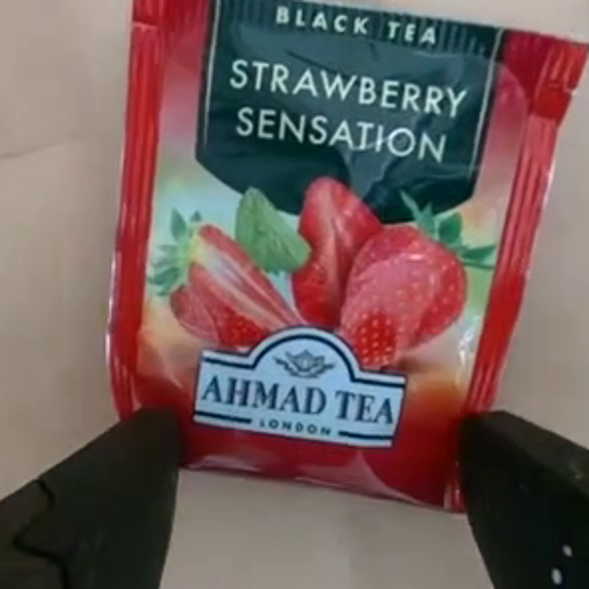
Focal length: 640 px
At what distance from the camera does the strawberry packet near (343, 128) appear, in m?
0.090 meters
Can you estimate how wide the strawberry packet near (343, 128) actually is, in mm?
60 millimeters
